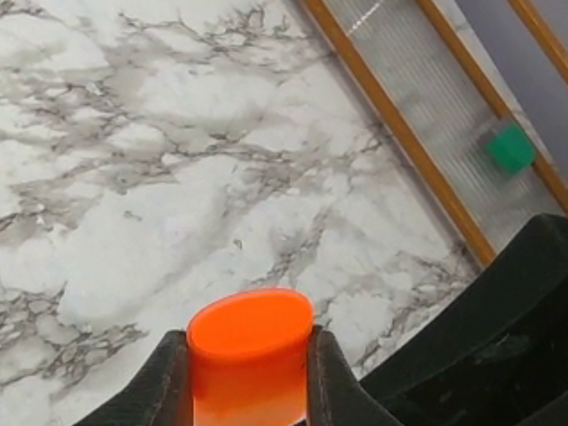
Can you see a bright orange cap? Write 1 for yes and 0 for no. 1
